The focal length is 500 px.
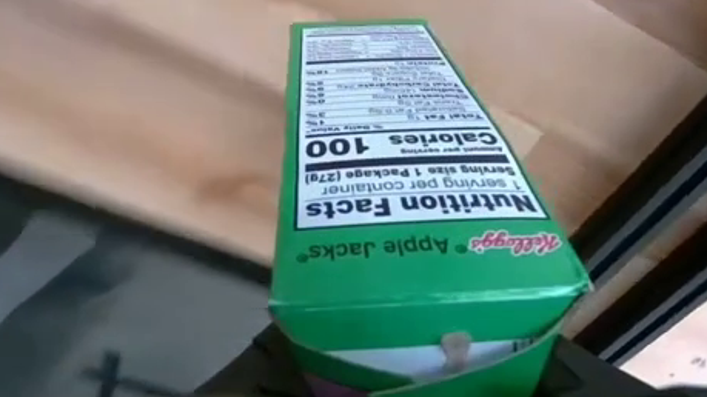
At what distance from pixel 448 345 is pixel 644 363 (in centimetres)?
30.2

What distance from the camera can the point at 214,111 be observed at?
0.730ft

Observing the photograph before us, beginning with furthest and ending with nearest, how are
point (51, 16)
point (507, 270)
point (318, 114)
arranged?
point (51, 16)
point (318, 114)
point (507, 270)

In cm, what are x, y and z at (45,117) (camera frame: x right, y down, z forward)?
(-13.9, -3.6, 22.4)

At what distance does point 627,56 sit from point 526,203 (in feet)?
0.57

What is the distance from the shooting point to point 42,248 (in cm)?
26.6

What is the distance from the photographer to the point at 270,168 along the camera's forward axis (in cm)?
23.9

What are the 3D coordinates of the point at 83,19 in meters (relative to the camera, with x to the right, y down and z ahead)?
(-0.107, -0.071, 0.199)

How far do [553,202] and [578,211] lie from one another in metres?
0.01

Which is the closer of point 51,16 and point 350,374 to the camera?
point 350,374

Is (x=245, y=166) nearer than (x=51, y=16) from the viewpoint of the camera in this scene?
No

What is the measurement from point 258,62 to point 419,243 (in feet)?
0.54

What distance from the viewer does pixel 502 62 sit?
0.687 feet

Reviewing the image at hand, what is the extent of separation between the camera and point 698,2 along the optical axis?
0.642 feet

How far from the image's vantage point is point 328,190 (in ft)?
0.25

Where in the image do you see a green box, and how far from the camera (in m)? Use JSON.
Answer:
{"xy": [427, 202], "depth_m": 0.072}

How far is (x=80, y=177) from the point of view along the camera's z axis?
0.794 ft

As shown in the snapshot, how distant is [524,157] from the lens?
0.773 ft
